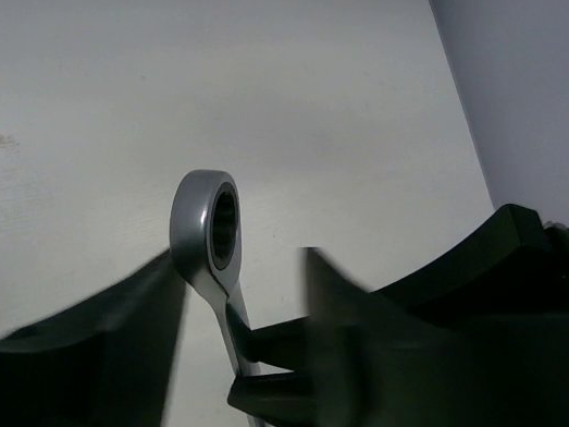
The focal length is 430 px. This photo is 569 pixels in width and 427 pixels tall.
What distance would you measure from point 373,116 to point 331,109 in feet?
0.229

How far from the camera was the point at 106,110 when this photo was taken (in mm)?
390

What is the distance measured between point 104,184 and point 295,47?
28.3 centimetres

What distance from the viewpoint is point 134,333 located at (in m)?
0.088

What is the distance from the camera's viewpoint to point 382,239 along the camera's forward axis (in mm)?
544

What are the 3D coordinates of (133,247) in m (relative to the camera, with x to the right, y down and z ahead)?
(-0.140, 0.032, 0.387)

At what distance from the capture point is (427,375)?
0.156 ft

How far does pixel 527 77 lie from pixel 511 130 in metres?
0.079

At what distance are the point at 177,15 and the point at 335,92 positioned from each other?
210 mm

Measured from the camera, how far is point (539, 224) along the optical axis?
5.36 inches

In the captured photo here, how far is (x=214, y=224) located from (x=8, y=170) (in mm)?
301

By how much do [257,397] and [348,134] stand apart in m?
0.422

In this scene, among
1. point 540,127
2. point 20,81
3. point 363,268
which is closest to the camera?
point 20,81

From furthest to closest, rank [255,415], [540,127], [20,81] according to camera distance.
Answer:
[540,127] → [20,81] → [255,415]

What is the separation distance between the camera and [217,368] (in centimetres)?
41.3

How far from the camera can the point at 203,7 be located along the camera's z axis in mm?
457

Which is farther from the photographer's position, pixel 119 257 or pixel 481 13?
pixel 481 13

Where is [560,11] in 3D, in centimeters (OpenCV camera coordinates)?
(36.7, -26.9, 57.7)

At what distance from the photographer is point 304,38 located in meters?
0.523

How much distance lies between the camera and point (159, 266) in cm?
11.7

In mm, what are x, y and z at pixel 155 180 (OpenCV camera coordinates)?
(-126, -32, 405)

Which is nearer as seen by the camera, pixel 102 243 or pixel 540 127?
pixel 102 243
